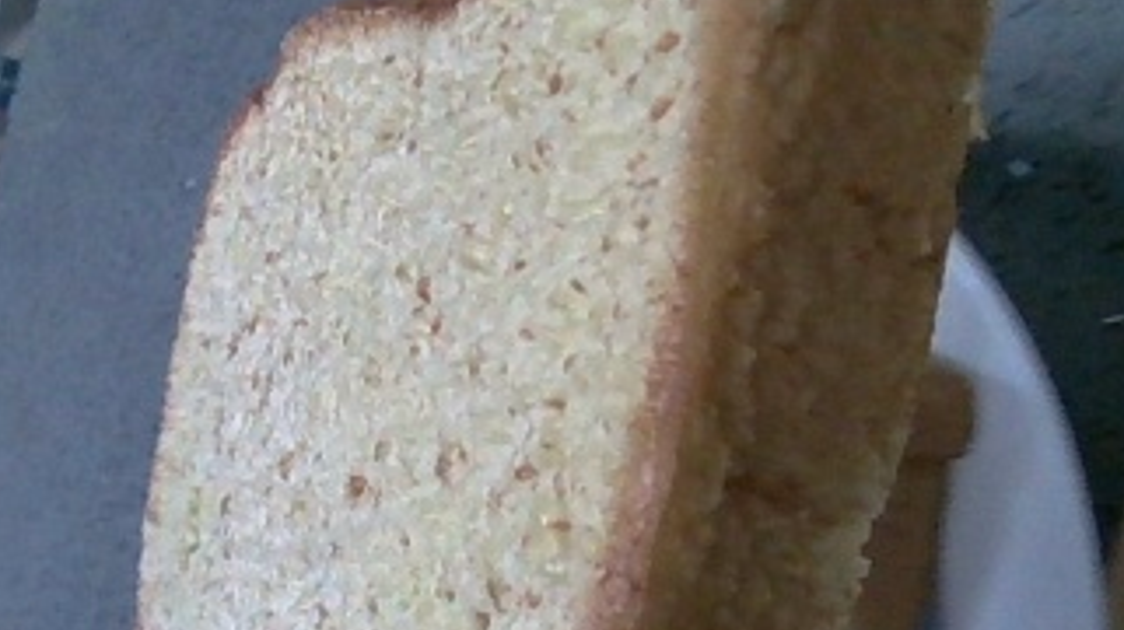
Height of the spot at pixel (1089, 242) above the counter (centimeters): 0.0
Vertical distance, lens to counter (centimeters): 19.5
